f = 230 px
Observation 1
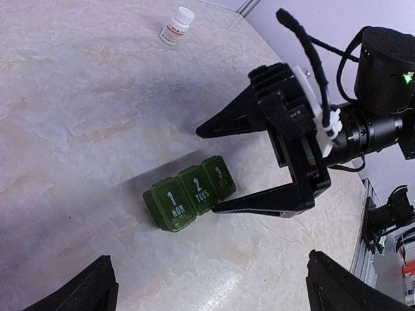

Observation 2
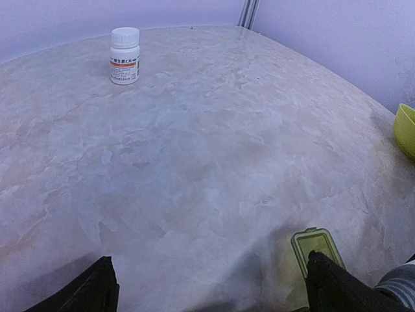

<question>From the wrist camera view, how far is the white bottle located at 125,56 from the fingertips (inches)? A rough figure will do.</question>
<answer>8in</answer>
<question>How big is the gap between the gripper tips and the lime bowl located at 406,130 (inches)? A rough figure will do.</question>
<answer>13in</answer>
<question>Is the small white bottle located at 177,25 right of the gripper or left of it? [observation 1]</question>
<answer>left</answer>
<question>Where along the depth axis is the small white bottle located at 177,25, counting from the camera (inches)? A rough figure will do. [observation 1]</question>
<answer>12in</answer>
